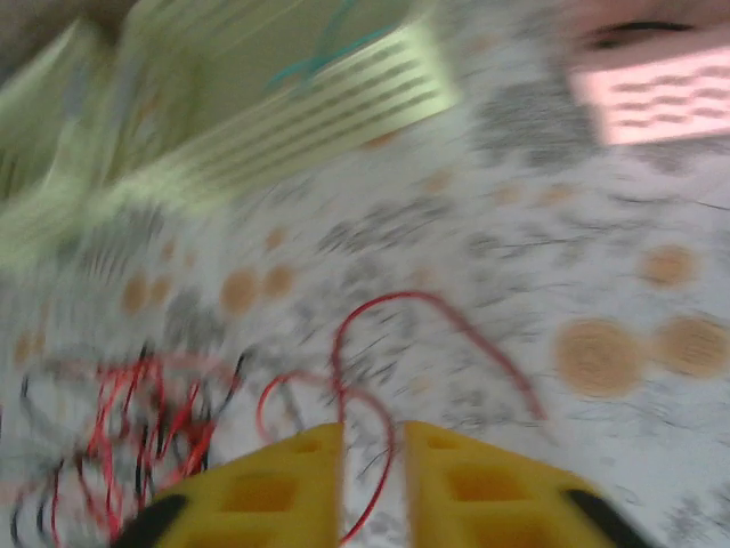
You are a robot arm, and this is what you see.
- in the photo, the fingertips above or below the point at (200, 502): above
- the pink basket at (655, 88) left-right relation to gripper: right
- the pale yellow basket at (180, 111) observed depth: 44.0 cm
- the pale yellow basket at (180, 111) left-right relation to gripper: left
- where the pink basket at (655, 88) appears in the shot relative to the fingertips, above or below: above
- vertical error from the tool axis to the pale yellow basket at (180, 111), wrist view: up: 3.2 cm
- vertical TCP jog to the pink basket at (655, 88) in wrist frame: up: 6.4 cm
